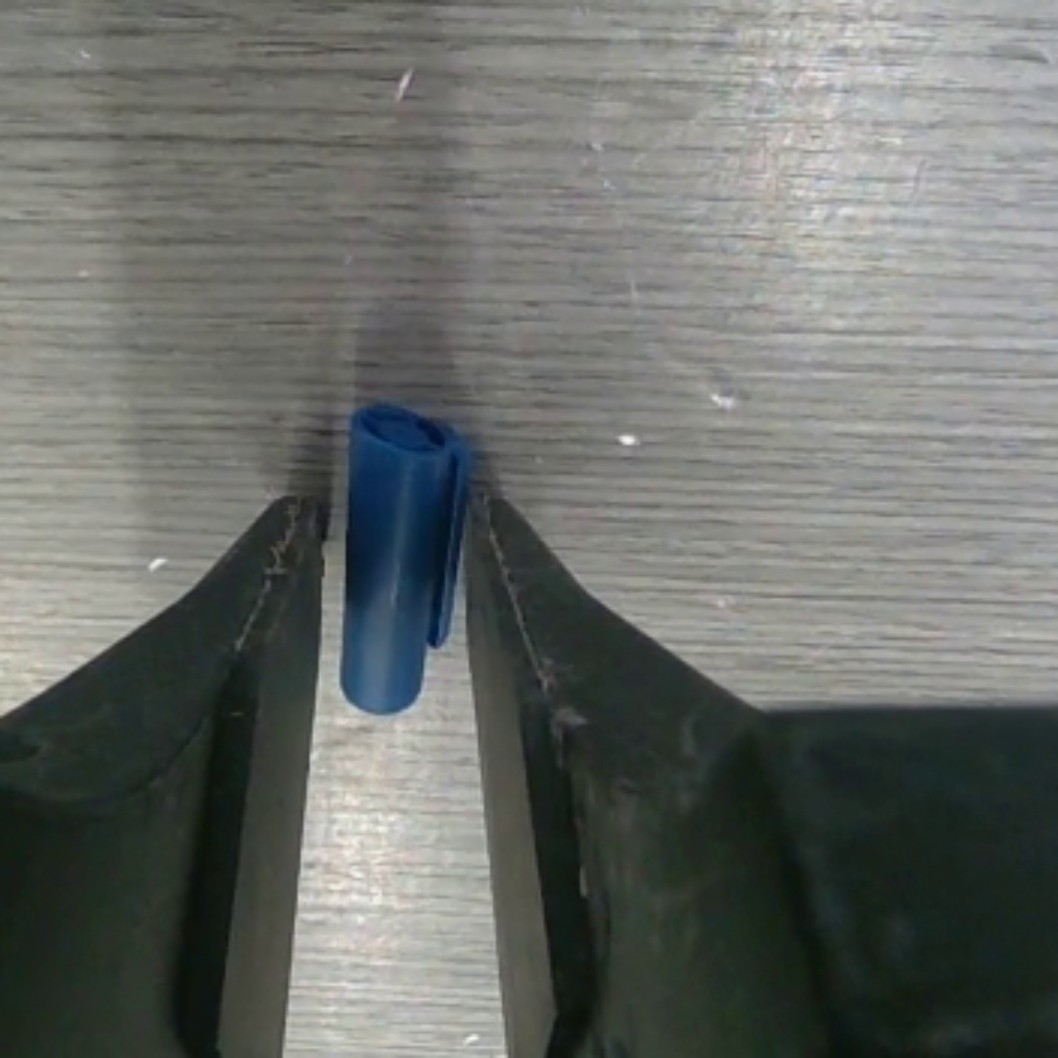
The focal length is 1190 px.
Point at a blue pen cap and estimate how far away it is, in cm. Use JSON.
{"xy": [407, 458], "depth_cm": 13.7}
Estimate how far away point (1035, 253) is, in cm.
13.2
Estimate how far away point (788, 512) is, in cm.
14.9
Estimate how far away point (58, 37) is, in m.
0.124
